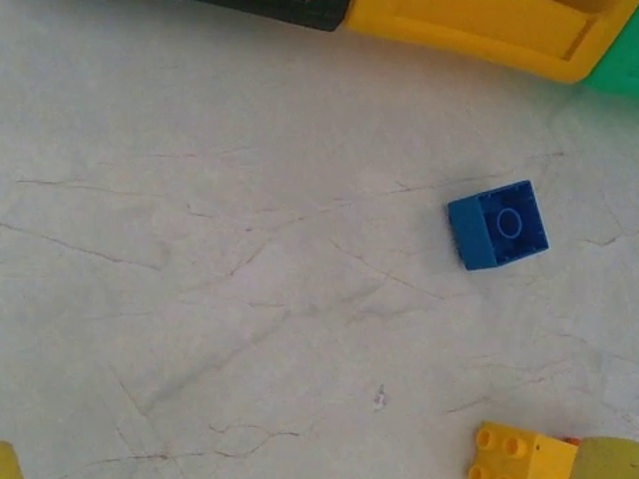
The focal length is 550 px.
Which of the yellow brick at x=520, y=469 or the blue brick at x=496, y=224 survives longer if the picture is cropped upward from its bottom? the blue brick
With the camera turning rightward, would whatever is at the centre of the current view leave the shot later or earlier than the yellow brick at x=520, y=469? earlier
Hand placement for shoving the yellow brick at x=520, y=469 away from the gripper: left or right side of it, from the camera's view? left
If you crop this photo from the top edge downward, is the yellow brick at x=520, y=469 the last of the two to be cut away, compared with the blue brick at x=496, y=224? yes
